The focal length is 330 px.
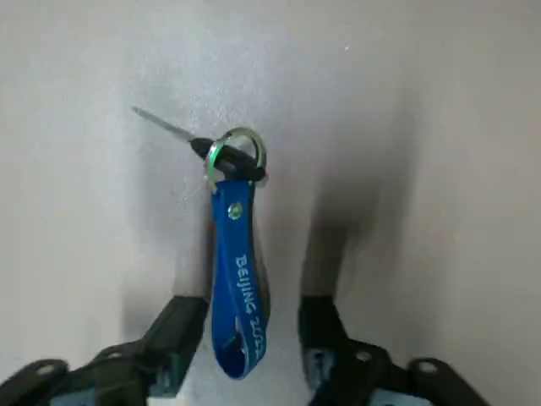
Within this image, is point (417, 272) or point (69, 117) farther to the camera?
point (417, 272)

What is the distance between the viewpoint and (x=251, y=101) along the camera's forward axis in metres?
0.151

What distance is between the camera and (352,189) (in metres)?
0.160

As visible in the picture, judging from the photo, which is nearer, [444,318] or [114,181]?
[114,181]

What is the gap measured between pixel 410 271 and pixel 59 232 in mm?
175

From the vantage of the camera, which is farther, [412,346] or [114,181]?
[412,346]

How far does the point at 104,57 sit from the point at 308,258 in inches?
5.21

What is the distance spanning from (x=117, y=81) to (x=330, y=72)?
0.321ft

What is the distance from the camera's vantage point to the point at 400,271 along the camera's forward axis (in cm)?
16.8

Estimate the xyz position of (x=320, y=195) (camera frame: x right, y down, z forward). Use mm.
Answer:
(23, -5, 160)

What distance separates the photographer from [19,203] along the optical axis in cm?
15.2

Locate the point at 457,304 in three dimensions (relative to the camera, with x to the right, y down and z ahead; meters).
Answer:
(0.098, 0.052, 0.173)

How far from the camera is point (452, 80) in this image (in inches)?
6.11

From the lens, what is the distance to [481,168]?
163 millimetres

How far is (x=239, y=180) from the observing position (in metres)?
0.142

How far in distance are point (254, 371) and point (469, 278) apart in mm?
124

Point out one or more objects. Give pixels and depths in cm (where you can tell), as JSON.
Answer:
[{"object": "short thin metal blade", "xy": [163, 125], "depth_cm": 15.1}, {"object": "metal split ring", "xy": [238, 155]}]

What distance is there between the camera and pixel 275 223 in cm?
16.0
